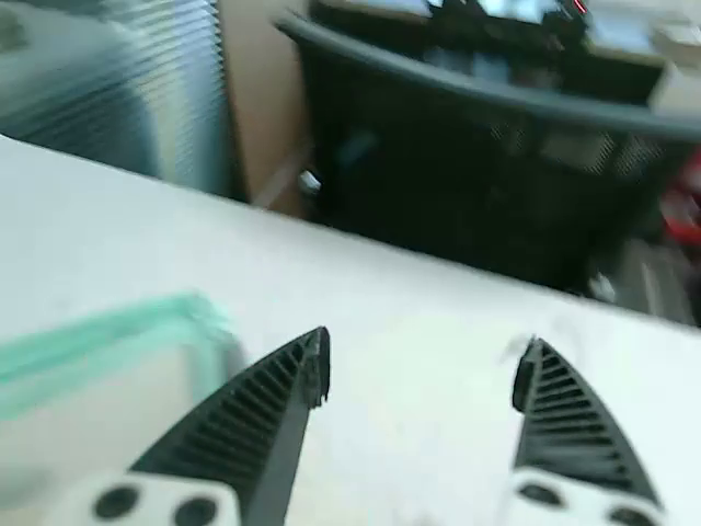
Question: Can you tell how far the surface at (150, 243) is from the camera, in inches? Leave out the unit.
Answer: 20.0

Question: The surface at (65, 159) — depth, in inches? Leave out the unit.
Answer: 23.9

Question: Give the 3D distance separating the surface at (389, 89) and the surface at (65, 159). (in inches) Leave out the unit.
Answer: 16.0

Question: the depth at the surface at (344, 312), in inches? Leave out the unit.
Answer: 18.3

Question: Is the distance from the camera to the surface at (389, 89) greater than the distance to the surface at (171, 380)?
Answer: Yes.

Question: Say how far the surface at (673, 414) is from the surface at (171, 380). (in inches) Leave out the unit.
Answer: 16.3

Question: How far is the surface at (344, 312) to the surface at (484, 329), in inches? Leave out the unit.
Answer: 5.2

